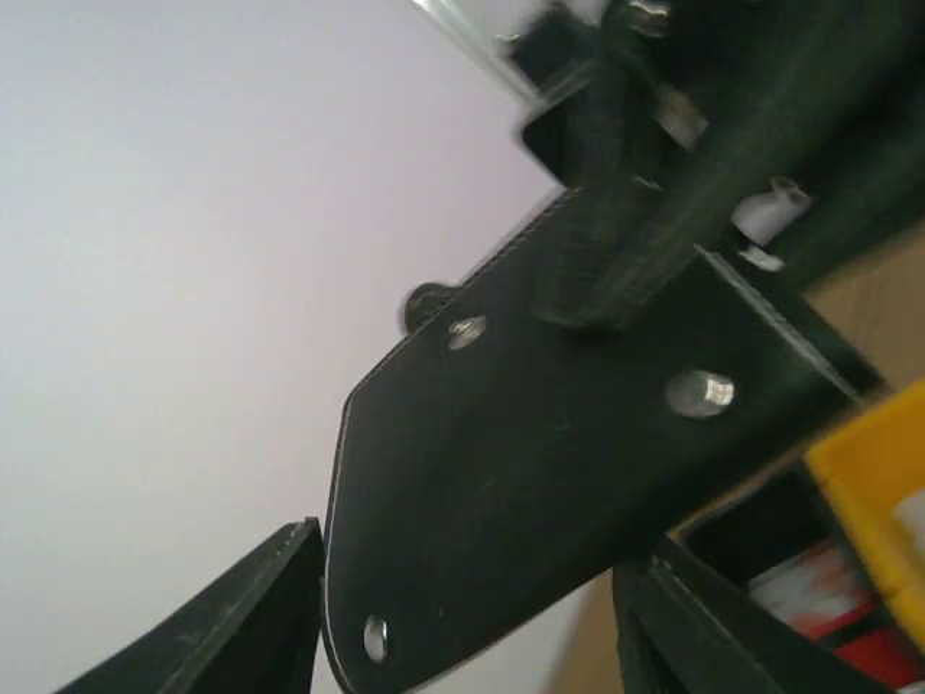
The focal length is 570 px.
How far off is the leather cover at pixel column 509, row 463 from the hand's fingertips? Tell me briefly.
1.7 cm away.
